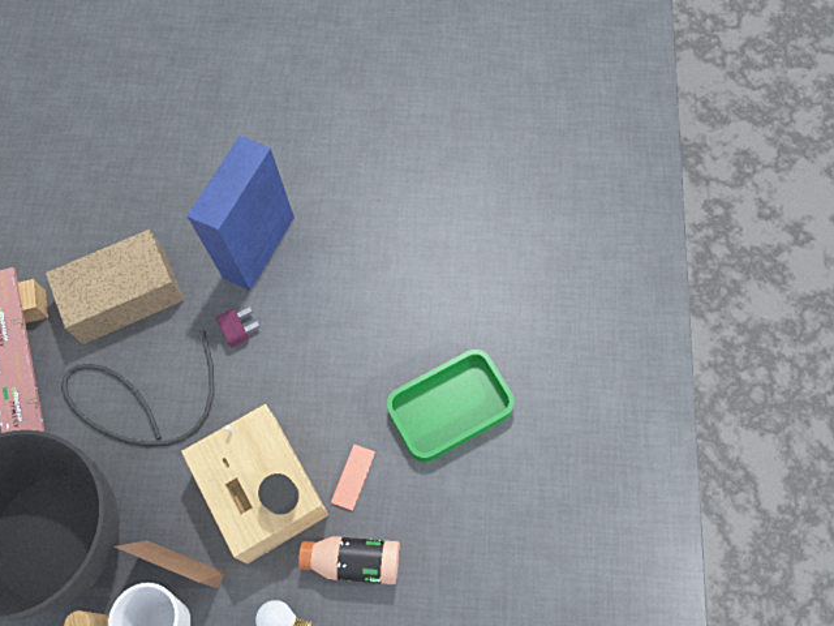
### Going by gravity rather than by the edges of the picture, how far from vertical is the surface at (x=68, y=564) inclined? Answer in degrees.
90 deg

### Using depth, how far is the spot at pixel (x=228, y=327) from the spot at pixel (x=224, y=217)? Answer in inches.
6.5 inches

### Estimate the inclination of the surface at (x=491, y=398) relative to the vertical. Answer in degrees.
90 deg

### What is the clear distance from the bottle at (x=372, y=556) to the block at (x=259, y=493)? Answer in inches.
0.6 inches

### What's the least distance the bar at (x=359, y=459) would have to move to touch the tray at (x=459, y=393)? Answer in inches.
1.4 inches

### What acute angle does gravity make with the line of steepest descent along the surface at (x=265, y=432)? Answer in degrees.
90 deg

